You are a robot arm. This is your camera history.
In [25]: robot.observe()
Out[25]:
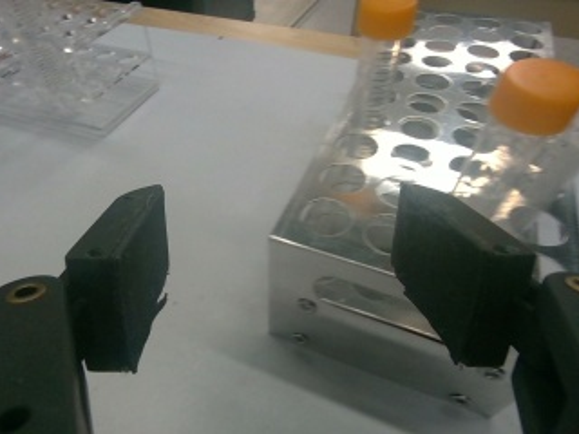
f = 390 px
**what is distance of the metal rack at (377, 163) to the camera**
roughly 17.0cm

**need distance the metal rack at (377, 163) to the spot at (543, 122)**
roughly 6.9cm

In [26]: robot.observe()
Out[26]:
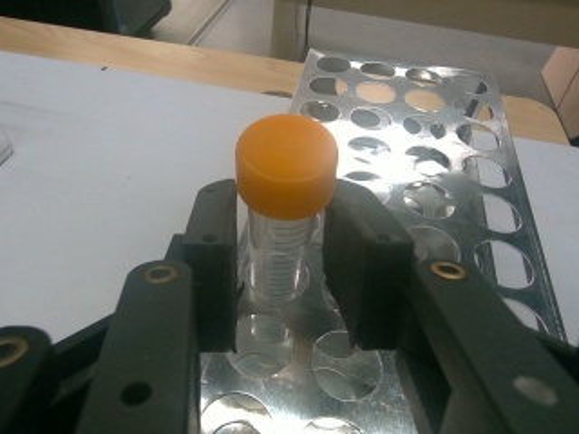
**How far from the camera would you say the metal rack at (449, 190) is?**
roughly 15.6cm

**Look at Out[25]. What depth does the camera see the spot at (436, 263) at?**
roughly 8.8cm

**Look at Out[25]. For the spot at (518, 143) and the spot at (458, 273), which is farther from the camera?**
the spot at (518, 143)

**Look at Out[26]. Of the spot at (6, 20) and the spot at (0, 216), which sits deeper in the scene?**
the spot at (6, 20)

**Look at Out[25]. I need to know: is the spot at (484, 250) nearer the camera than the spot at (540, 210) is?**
yes

